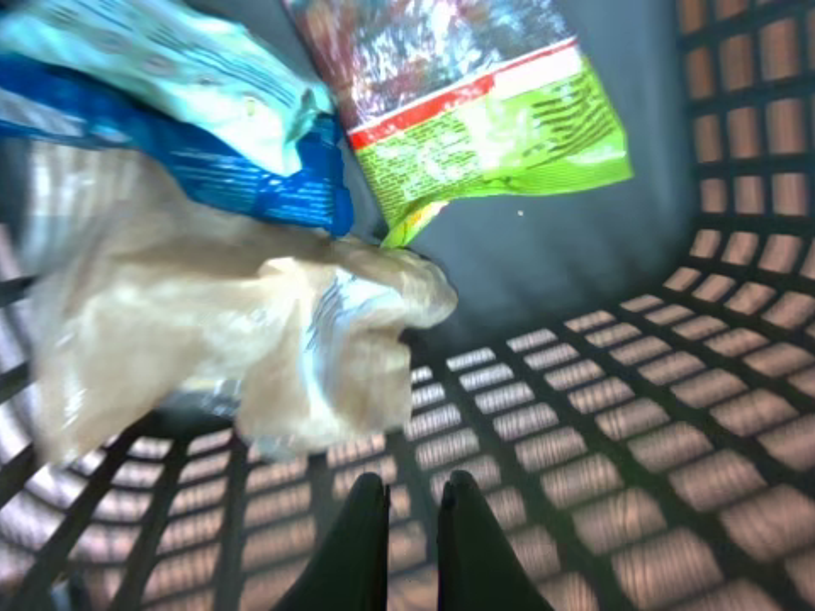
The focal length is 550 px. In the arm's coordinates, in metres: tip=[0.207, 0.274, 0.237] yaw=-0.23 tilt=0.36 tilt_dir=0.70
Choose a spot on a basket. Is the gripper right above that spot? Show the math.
Basket: at (681, 372)
Going straight down, the gripper lands at: (327, 325)
Error right in the picture ≈ 0.151 m
Error up in the picture ≈ -0.019 m
Picture right, in the arm's axes = (cos(yaw), sin(yaw)) = (cos(-0.23), sin(-0.23)) = (0.974, -0.228)
Picture up, in the arm's axes = (-sin(yaw), cos(yaw)) = (0.228, 0.974)
Move = error right · picture right + error up · picture up = 0.151 · (0.974, -0.228) + (-0.019) · (0.228, 0.974) = (0.143, -0.053) m
New position = tip + move = (0.207, 0.274) + (0.143, -0.053) = (0.350, 0.221) m
Distance to move = √(0.143² + (-0.053)²) = 0.153 m
Lined up (within 0.02 m)? 0.153 ≥ 0.02, so no
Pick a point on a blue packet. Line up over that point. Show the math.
Blue packet: at (33, 100)
Going straight down, the gripper lands at: (327, 325)
Error right in the picture ≈ -0.121 m
Error up in the picture ≈ 0.094 m
Picture right, in the arm's axes = (cos(yaw), sin(yaw)) = (cos(-0.23), sin(-0.23)) = (0.974, -0.228)
Picture up, in the arm's axes = (-sin(yaw), cos(yaw)) = (0.228, 0.974)
Move = error right · picture right + error up · picture up = -0.121 · (0.974, -0.228) + 0.094 · (0.228, 0.974) = (-0.096, 0.119) m
New position = tip + move = (0.207, 0.274) + (-0.096, 0.119) = (0.111, 0.393) m
Distance to move = √((-0.096)² + 0.119²) = 0.153 m
Lined up before the move (within 0.02 m)? 0.153 ≥ 0.02, so no
